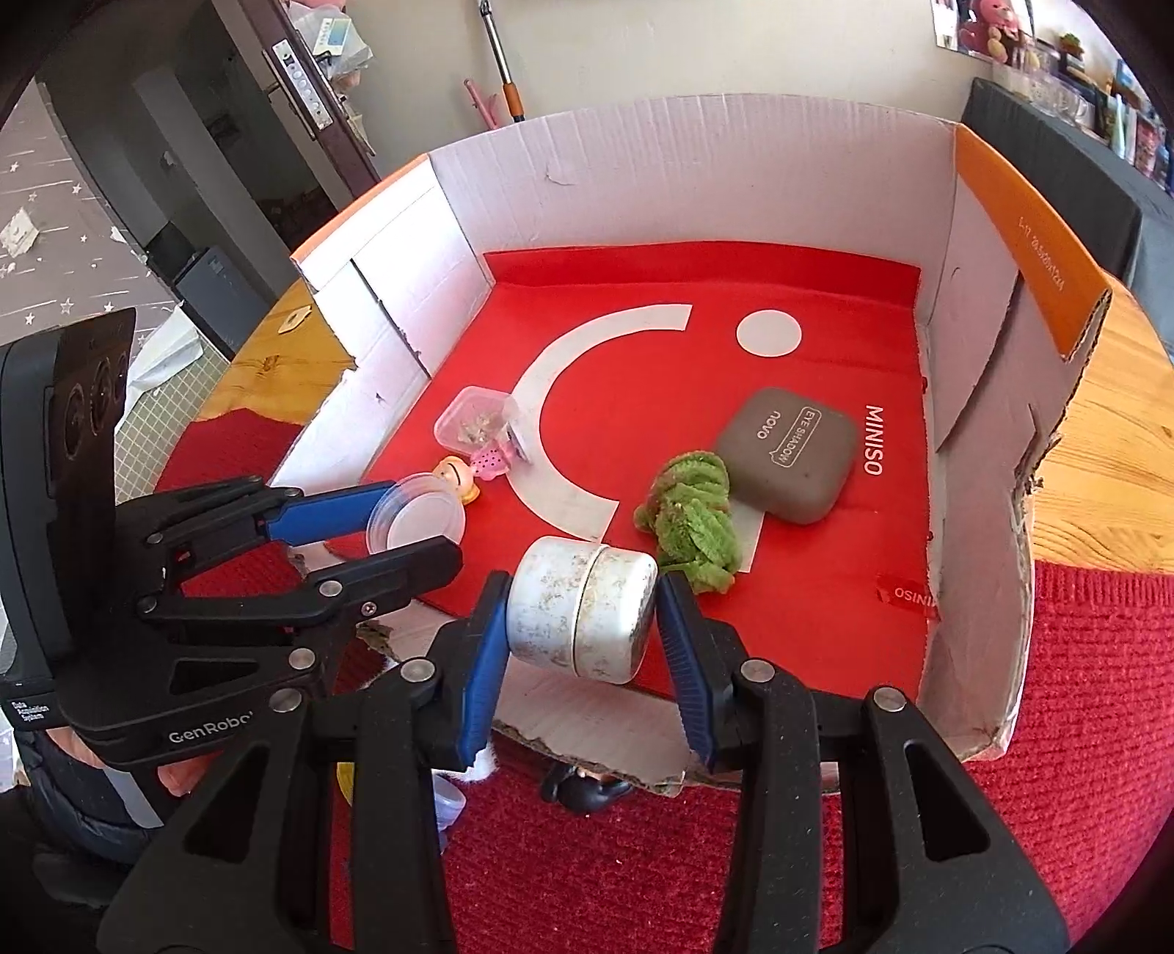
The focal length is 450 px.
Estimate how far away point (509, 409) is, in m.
0.195
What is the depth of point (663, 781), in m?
0.076
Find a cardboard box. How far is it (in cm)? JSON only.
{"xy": [894, 197], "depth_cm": 13.7}
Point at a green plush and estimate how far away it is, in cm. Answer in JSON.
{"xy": [687, 508], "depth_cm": 12.9}
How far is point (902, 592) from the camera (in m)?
0.116
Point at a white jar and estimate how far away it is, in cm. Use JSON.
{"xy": [580, 601], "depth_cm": 9.9}
